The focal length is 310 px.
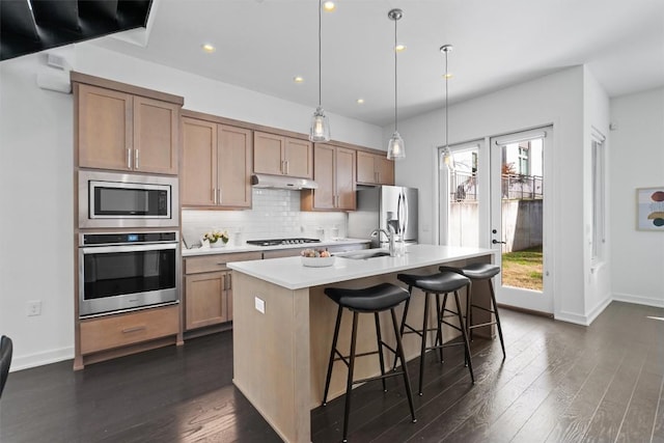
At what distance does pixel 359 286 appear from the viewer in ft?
7.58

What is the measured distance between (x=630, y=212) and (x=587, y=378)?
3.42 m

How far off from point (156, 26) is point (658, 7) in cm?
431

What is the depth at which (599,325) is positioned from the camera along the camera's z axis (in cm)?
354

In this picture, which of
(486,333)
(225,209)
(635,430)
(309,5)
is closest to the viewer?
(635,430)

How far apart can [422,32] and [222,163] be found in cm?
253

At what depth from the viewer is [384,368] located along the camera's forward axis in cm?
228

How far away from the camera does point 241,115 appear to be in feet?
13.6

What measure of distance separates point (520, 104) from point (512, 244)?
1.88 meters

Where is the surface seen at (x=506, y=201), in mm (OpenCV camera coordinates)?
(2465, -278, 4359)

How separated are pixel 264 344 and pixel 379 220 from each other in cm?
321

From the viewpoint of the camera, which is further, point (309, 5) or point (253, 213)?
point (253, 213)

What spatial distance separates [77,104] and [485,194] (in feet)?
15.8

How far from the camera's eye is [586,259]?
3633mm

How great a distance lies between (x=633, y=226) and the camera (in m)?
4.46

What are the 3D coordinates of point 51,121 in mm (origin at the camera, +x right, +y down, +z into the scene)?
(-2557, -908, 2816)

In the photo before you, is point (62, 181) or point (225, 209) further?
point (225, 209)

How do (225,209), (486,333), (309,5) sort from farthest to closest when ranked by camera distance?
1. (225,209)
2. (486,333)
3. (309,5)

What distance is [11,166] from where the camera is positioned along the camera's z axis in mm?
2646

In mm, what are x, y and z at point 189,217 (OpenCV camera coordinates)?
(-1726, -50, 3740)

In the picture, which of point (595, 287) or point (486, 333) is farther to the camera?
point (595, 287)

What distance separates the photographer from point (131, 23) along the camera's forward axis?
2.19m

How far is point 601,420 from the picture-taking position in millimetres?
1896
